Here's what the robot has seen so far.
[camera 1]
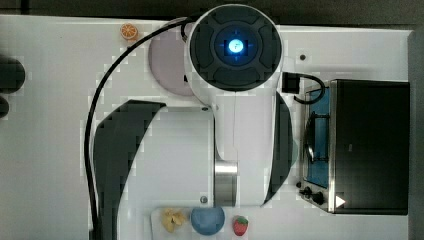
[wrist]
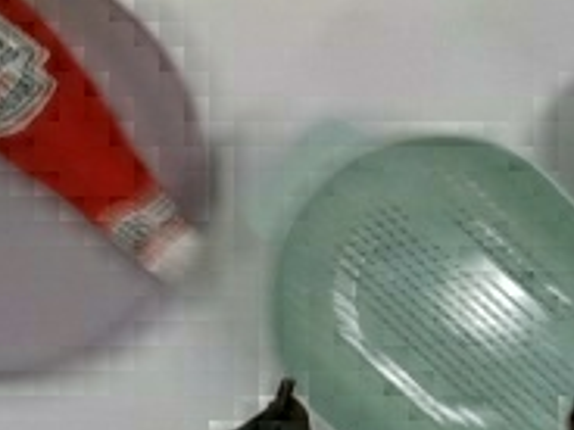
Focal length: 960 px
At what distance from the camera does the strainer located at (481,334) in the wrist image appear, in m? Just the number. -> 0.544
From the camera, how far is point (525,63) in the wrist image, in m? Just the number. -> 0.588
